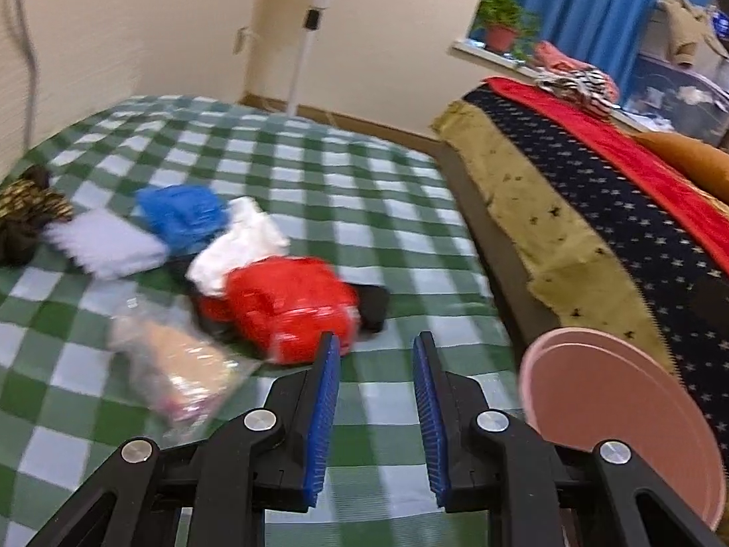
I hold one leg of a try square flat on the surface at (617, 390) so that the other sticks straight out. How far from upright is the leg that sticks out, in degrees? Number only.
71
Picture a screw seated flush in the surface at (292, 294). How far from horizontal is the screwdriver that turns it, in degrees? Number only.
75
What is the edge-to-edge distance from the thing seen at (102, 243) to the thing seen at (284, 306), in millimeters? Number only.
55
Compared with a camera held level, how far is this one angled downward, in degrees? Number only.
37
